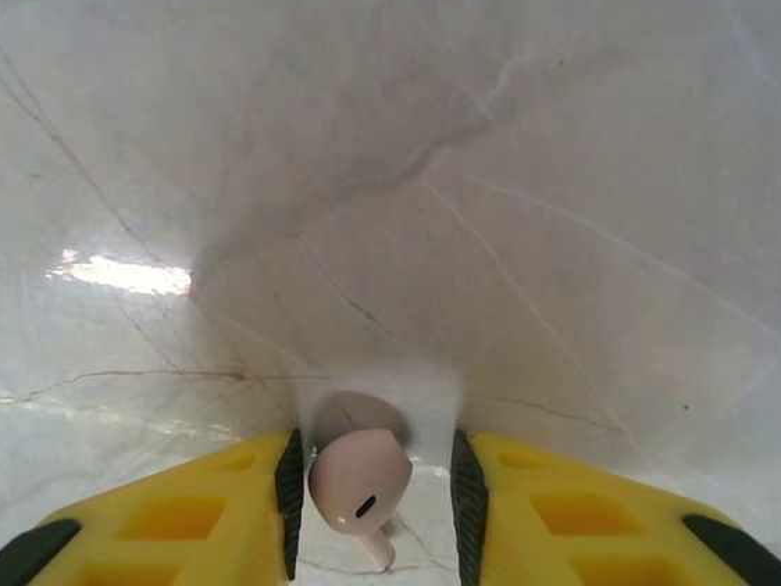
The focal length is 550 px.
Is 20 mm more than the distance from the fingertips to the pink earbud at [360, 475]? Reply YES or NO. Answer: YES
